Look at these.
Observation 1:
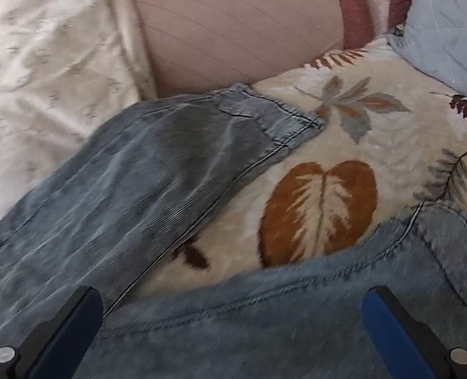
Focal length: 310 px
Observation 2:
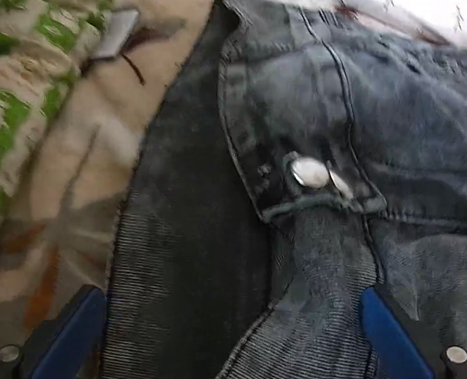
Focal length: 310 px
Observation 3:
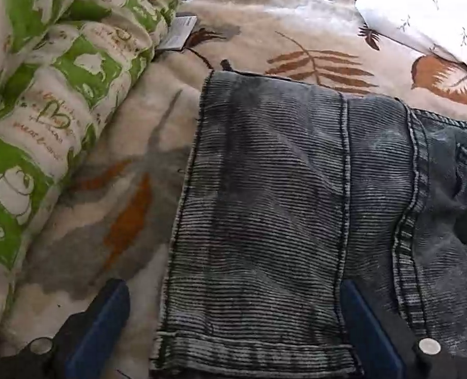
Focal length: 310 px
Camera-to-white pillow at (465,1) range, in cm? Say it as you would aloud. Twenty-four centimetres
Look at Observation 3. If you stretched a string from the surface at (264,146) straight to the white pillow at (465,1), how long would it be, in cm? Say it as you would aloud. Thirty-five centimetres
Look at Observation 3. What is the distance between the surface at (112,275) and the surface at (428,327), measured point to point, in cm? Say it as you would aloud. Thirteen centimetres
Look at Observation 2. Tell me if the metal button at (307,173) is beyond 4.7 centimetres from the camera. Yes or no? Yes
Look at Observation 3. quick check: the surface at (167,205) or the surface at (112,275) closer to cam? The surface at (112,275)
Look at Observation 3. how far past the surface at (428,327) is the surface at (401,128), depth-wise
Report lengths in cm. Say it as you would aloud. Four centimetres
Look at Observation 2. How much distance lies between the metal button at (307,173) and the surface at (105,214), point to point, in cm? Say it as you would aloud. Nine centimetres
